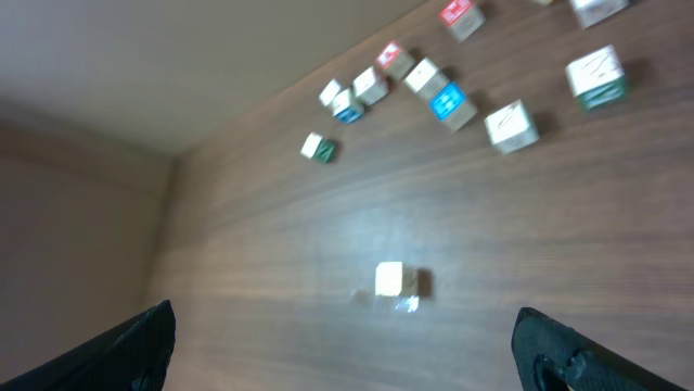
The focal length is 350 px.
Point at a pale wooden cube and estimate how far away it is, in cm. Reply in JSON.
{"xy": [370, 83], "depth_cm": 46.0}
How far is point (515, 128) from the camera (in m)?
0.308
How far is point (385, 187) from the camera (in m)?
0.430
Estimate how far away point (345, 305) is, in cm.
42.1
